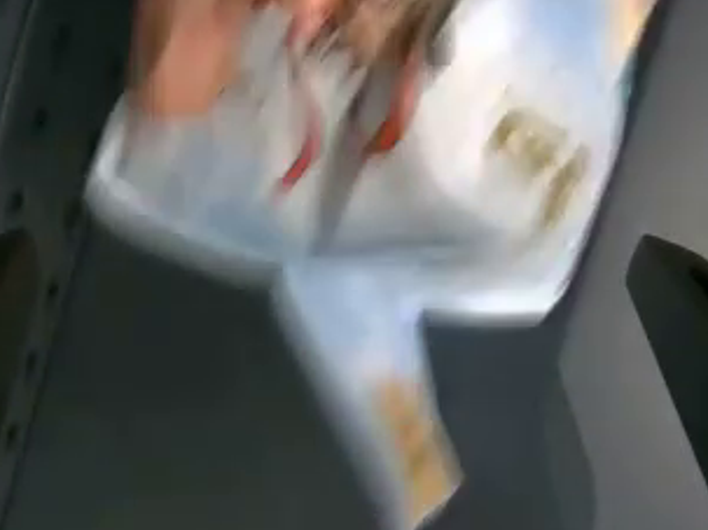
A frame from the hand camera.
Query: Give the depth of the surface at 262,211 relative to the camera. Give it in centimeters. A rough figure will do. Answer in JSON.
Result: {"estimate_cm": 12}
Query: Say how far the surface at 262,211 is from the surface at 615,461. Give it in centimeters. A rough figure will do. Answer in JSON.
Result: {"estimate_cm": 13}
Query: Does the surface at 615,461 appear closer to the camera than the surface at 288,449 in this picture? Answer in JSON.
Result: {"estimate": true}
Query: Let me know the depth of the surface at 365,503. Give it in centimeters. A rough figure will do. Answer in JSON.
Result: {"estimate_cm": 22}
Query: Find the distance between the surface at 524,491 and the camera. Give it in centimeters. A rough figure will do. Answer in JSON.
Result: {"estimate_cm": 20}
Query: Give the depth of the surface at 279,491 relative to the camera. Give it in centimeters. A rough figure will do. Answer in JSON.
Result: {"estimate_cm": 23}
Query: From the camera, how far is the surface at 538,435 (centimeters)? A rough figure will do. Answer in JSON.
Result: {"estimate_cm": 20}
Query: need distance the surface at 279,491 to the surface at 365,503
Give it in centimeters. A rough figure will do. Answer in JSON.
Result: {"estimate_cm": 3}
